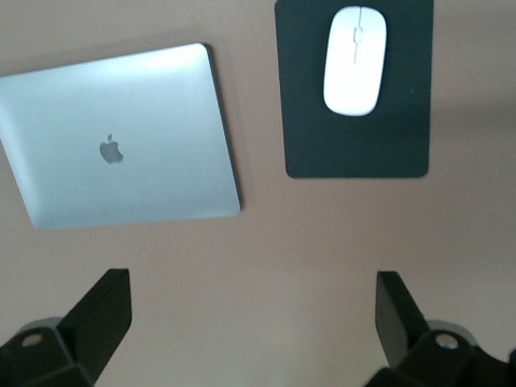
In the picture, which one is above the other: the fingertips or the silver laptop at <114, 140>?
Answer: The silver laptop at <114, 140>.
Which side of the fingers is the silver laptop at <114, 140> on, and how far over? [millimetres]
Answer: Left by 194 millimetres.
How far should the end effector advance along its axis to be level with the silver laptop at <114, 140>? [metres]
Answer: 0.355 metres.
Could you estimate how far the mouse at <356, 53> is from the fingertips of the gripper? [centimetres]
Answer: 30.9 centimetres.
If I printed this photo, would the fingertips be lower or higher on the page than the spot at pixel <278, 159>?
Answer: Lower.
